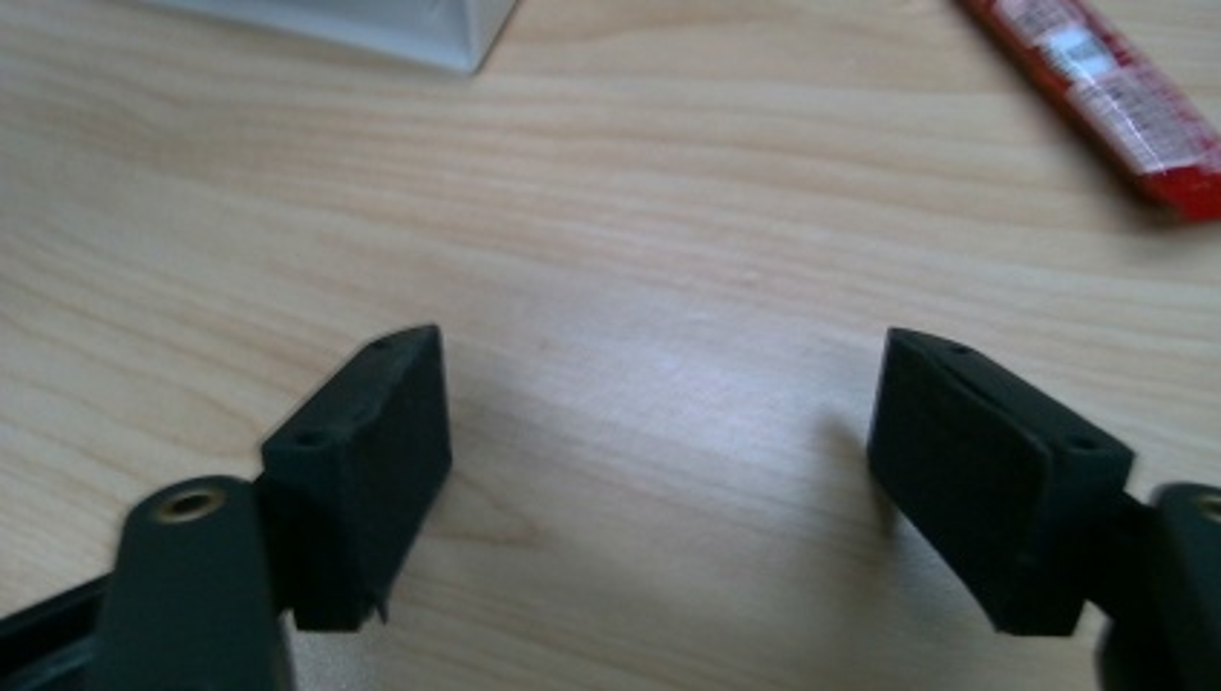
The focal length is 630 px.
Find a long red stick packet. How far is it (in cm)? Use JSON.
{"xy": [1101, 79], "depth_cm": 12.9}
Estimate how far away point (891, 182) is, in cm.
13.1
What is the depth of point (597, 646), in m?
0.091
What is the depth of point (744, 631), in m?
0.092
